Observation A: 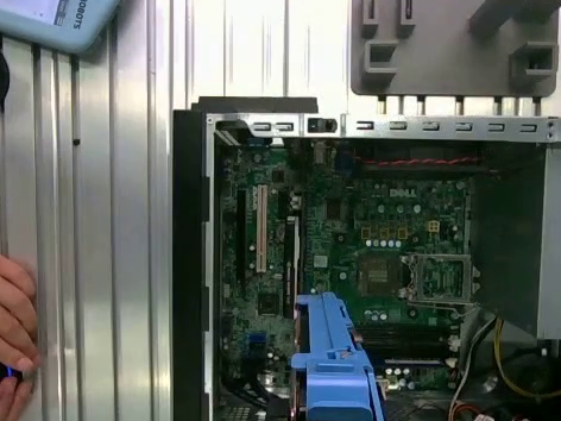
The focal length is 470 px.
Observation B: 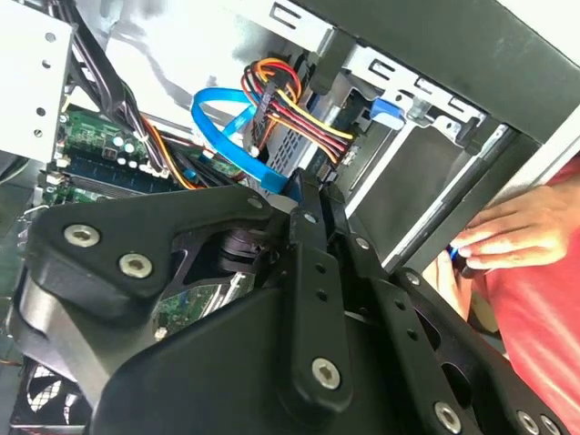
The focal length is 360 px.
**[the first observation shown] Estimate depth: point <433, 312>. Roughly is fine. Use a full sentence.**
Point <433, 312> lies at roughly 47 cm from the camera.

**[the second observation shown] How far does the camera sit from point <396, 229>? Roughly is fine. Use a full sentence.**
The estimated depth of point <396, 229> from the camera is 26 cm.

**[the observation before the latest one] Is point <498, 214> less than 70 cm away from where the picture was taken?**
yes

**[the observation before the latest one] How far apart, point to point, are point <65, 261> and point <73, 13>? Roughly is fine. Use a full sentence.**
The distance separating point <65, 261> and point <73, 13> is roughly 25 cm.

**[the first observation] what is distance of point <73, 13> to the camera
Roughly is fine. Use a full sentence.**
As far as I can tell, point <73, 13> is 47 cm from the camera.

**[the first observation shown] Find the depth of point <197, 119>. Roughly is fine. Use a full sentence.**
The scene depth at point <197, 119> is 32 cm.

